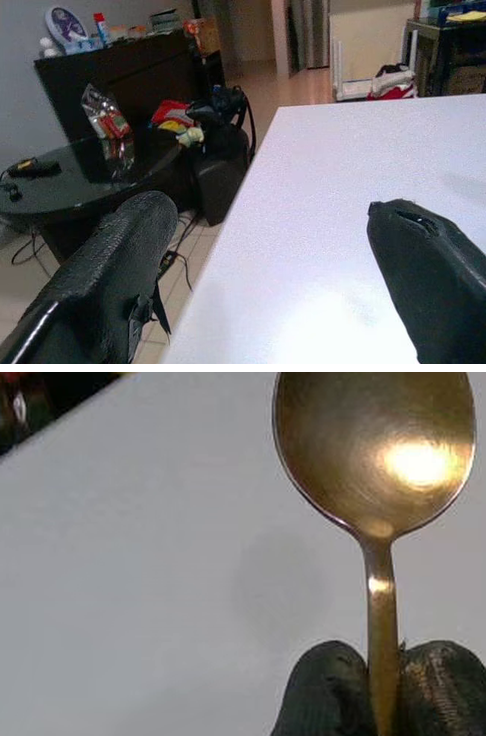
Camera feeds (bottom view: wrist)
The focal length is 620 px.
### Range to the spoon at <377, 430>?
The spoon at <377, 430> sits about 11.8cm away.

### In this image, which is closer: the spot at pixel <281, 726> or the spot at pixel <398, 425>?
Going with the spot at pixel <281, 726>.

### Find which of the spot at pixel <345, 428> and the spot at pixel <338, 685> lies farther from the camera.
The more distant is the spot at pixel <345, 428>.

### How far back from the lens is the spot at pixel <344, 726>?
7.0cm, roughly.

